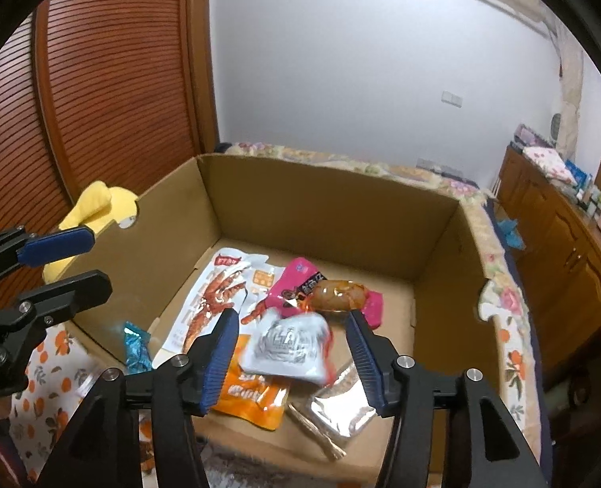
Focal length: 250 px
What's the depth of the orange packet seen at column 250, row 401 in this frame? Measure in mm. It's roughly 168 millimetres from the lens.
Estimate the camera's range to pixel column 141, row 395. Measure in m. The camera is 0.06 metres from pixel column 141, row 395.
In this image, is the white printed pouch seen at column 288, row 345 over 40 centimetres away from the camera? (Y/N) N
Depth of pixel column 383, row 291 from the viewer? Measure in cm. Maybe 28 centimetres.
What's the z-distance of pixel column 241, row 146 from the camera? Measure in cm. Looks like 117 centimetres.
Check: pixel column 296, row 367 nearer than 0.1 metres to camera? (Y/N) N
